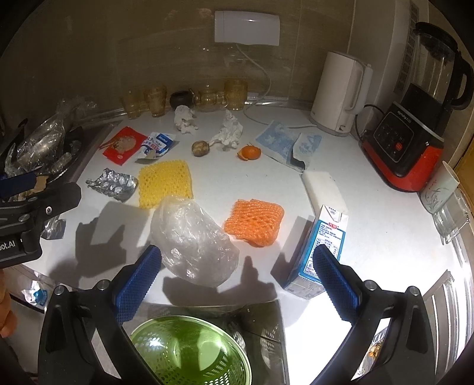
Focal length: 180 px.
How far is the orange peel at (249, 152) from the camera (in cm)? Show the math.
Actual span ≈ 4.8 cm
Edges: (237, 152), (261, 152)
Span in the image = 261 - 237 = 24 px
Depth = focal length × actual span / span in the image = 180 × 4.8 / 24 = 36.0 cm
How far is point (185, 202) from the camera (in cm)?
28.0
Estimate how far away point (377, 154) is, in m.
0.367
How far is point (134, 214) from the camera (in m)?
0.265
